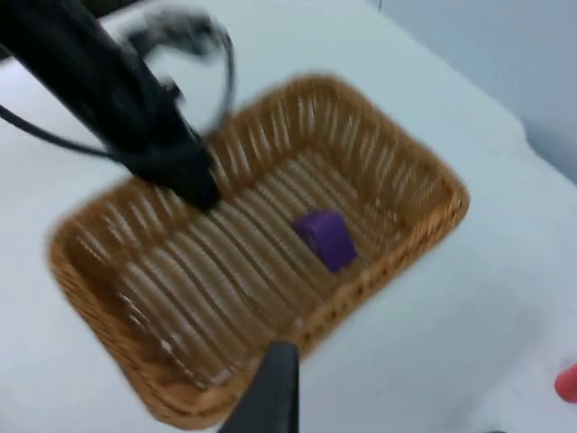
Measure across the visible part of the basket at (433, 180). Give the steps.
Real size ≈ 33.5 cm
Edges: (105, 348), (399, 127)
Apparent size = √((399 − 105)² + (348 − 127)²) = 368 px
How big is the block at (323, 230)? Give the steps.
Real size ≈ 6.9 cm
Edges: (308, 212), (351, 261)
Apparent size = √((351 − 308)² + (261 − 212)²) = 65 px
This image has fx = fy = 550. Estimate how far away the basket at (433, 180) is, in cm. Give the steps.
Depth = focal length × real size / apparent size = 550 × 33.5 / 368 = 50.1 cm
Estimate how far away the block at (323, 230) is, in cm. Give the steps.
Depth = focal length × real size / apparent size = 550 × 6.9 / 65 = 58.4 cm
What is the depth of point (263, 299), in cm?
56.2
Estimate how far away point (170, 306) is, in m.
0.555
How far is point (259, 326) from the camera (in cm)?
54.7
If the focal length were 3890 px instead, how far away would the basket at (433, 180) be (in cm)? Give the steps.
Depth = focal length × real size / apparent size = 3890 × 33.5 / 368 = 354.1 cm
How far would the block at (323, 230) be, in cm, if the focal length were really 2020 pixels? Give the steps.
Depth = focal length × real size / apparent size = 2020 × 6.9 / 65 = 214.4 cm
